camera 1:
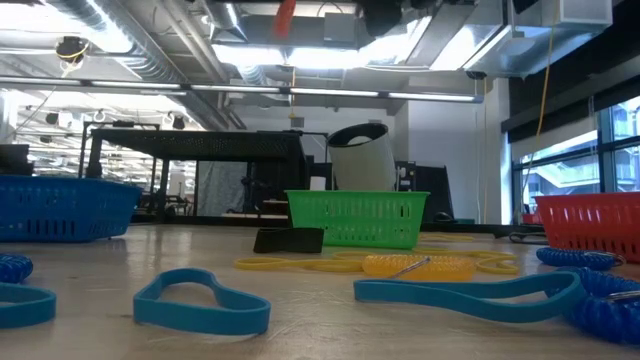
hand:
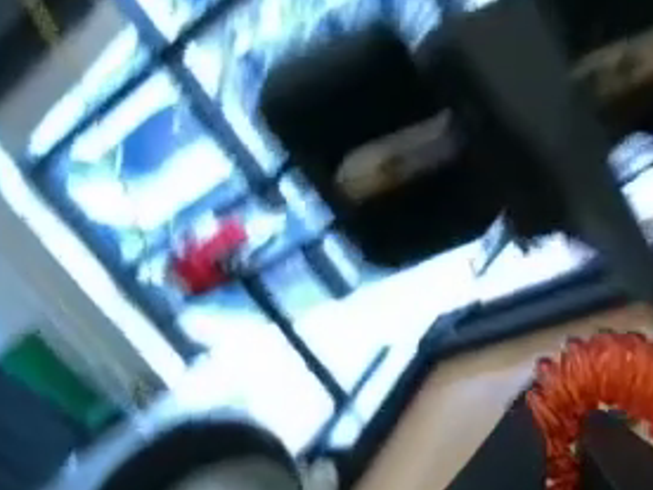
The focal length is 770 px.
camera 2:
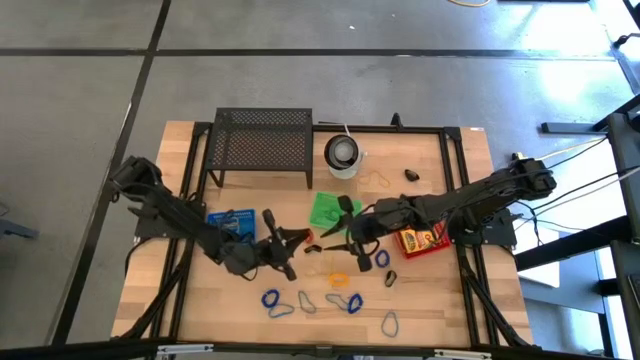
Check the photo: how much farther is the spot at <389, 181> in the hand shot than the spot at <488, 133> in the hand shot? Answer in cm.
The difference in camera distance, the spot at <389, 181> in the hand shot minus the spot at <488, 133> in the hand shot, is 2.9 cm.
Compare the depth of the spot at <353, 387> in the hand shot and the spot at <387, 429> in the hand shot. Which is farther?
Checking the spot at <353, 387> in the hand shot against the spot at <387, 429> in the hand shot, the farther from the camera turns out to be the spot at <353, 387> in the hand shot.
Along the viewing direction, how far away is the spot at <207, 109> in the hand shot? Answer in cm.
The spot at <207, 109> in the hand shot has a depth from the camera of 395.2 cm.
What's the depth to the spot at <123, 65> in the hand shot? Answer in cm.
The estimated depth of the spot at <123, 65> in the hand shot from the camera is 399.1 cm.
